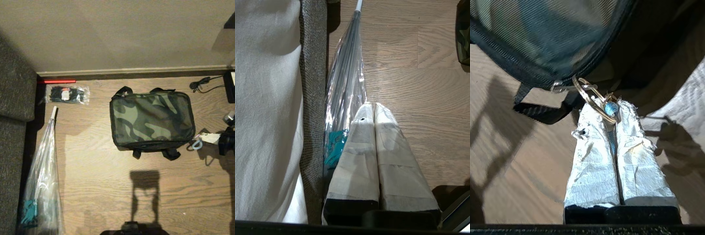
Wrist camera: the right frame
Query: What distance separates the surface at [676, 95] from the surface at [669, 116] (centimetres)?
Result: 2.7 cm or so.
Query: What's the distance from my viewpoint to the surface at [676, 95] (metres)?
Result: That's 0.248 m.
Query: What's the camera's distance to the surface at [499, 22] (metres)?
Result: Somewhere near 0.152 m.
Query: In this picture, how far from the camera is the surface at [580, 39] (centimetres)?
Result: It's 12.3 cm away.
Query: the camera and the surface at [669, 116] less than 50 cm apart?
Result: Yes
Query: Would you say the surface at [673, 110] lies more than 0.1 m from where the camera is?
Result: Yes
